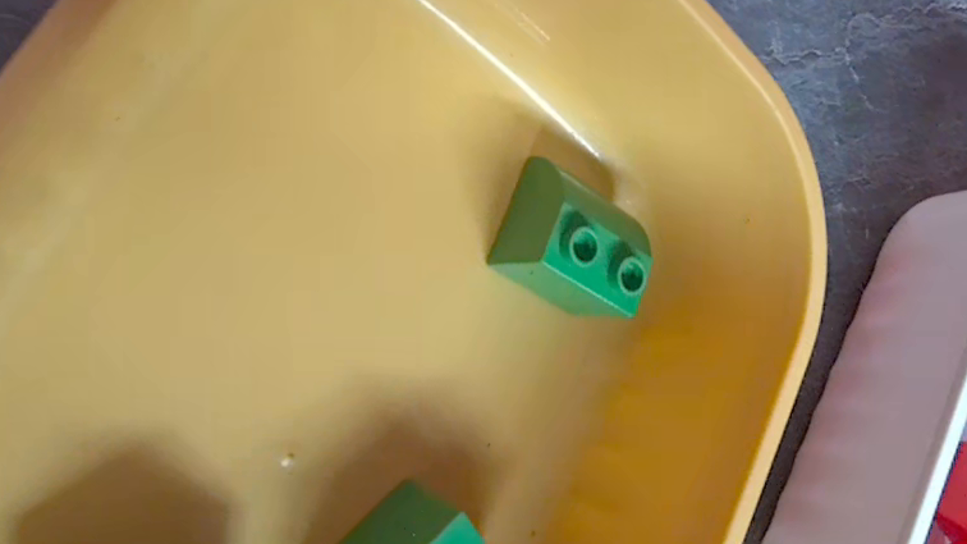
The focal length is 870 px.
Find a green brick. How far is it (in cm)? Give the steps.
Pixel: (573, 247)
Edges: (509, 206), (645, 290)
Apparent size = √((645 − 509)² + (290 − 206)²) = 160 px
True size ≈ 4.1 cm
Distance from the camera = focal length × true size / apparent size = 870 × 4.1 / 160 = 22.3 cm
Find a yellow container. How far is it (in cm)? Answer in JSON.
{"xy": [173, 321], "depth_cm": 19.0}
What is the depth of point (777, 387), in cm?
20.9
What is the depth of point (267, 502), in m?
0.200
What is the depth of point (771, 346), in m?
0.216
